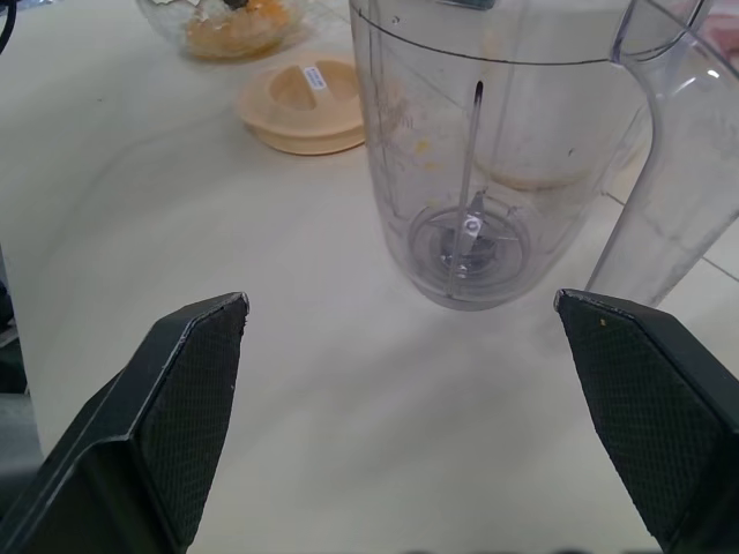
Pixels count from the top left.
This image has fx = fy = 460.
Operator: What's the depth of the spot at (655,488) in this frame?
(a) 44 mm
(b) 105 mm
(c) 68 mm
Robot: c
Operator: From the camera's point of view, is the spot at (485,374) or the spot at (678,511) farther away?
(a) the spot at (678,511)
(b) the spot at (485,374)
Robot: b
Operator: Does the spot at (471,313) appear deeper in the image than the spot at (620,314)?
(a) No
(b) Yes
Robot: b
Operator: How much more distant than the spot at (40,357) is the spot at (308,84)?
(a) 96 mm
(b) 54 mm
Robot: a
